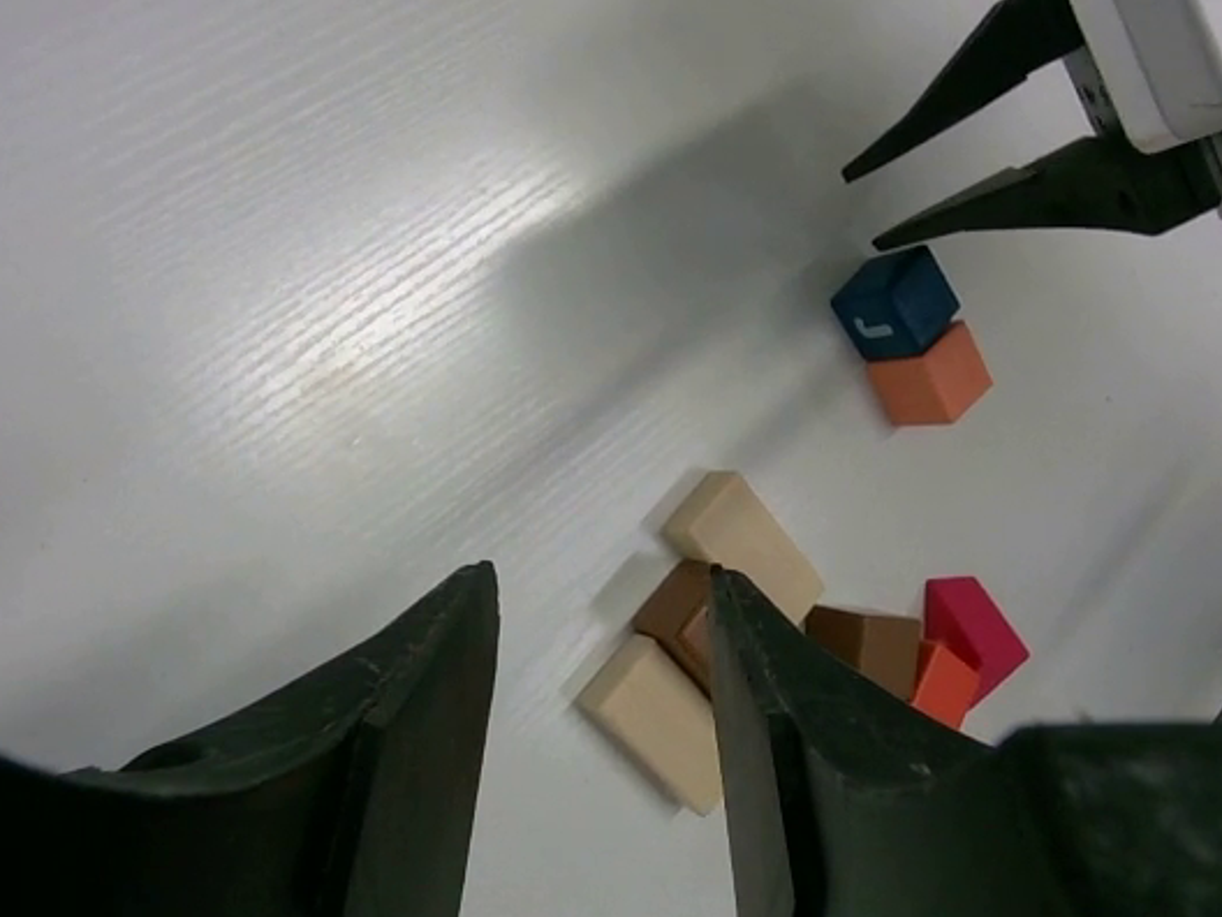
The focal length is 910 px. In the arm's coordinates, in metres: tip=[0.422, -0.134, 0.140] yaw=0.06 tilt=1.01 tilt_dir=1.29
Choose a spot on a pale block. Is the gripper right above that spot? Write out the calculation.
Pale block: at (720, 524)
Going straight down, the gripper lands at: (407, 564)
Offset right in the image ~ 0.102 m
Offset up in the image ~ 0.011 m
Image right, in the arm's axes = (cos(yaw), sin(yaw)) = (cos(0.06), sin(0.06)) = (0.998, 0.060)
Image up, in the arm's axes = (-sin(yaw), cos(yaw)) = (-0.060, 0.998)
Move = offset right * image right + offset up * image up = 0.102 * (0.998, 0.060) + 0.011 * (-0.060, 0.998) = (0.101, 0.017) m
Goal = tip + move = (0.422, -0.134) + (0.101, 0.017) = (0.523, -0.117) m
Distance to move = sqrt(0.101**2 + 0.017**2) = 0.102 m
Lined up (within 0.02 m)? 0.102 >= 0.02, so no
